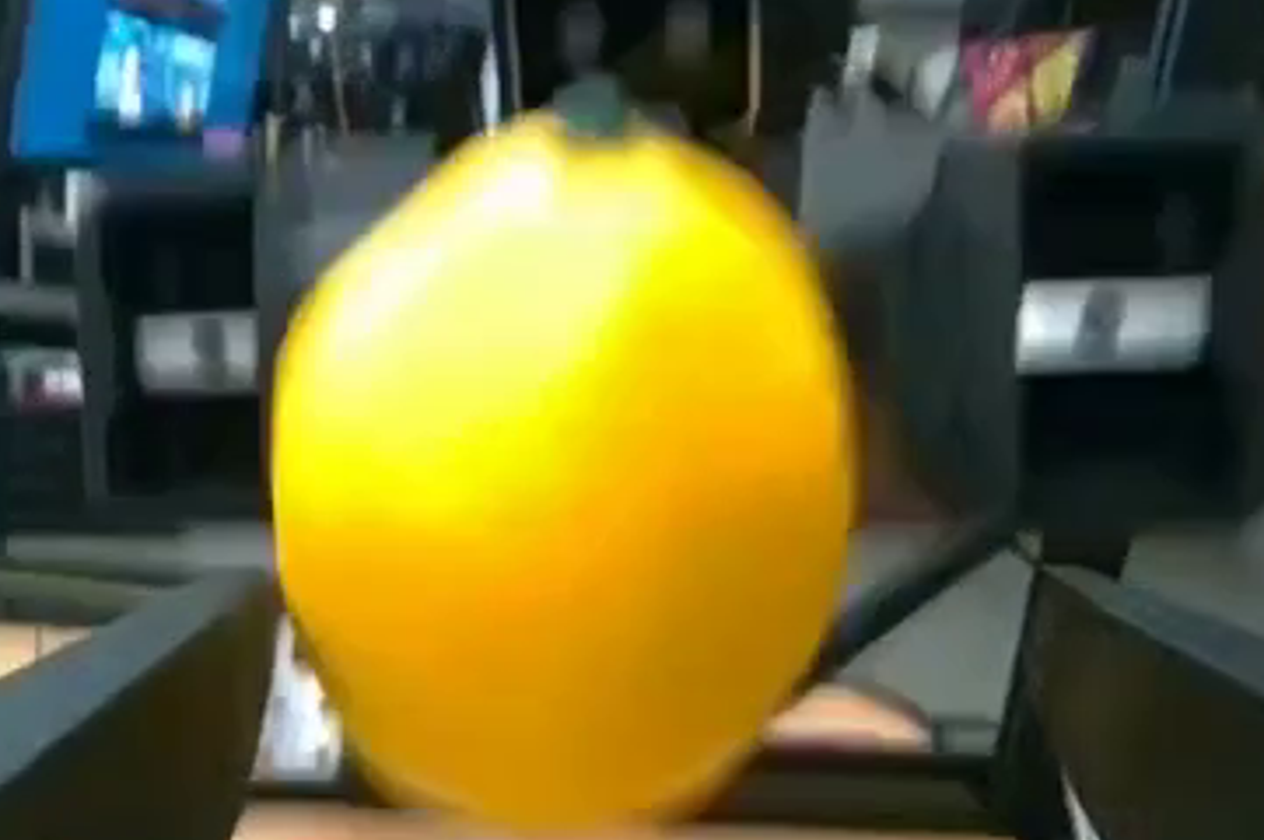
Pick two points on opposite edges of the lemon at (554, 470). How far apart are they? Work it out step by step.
True size ≈ 4.7 cm
Edges: (273, 506), (853, 433)
Size in pixels = √((853 - 273)² + (506 - 433)²) = 585 px
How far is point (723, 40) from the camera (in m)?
0.20
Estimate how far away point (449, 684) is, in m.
0.09
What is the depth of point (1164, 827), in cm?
8.7
